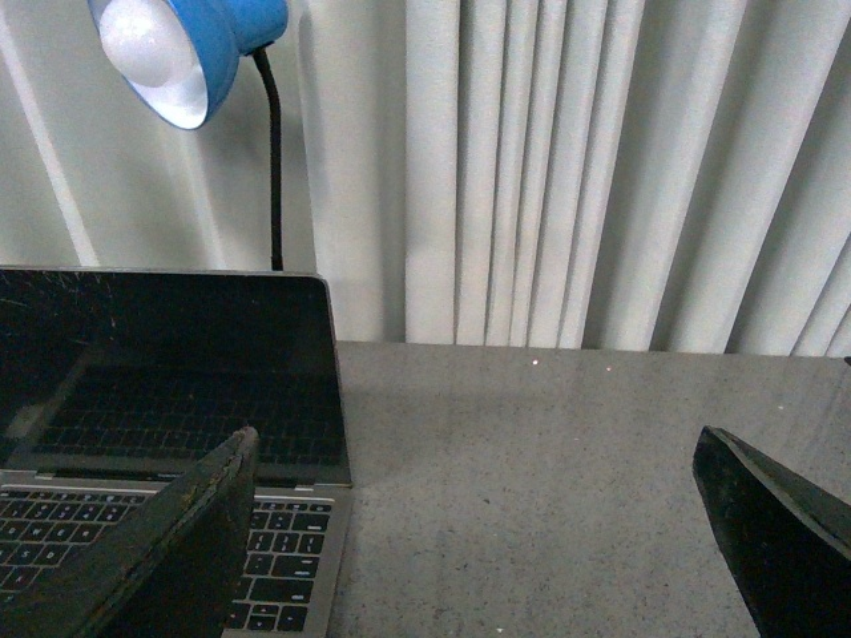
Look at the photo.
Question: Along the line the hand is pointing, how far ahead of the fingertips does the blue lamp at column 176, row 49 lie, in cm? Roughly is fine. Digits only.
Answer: 32

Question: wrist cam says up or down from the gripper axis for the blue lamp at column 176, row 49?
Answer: up

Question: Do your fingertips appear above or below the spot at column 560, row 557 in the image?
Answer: above

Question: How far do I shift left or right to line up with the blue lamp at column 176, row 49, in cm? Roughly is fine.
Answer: 18 to the left

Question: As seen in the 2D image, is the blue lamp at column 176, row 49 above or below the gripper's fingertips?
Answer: above

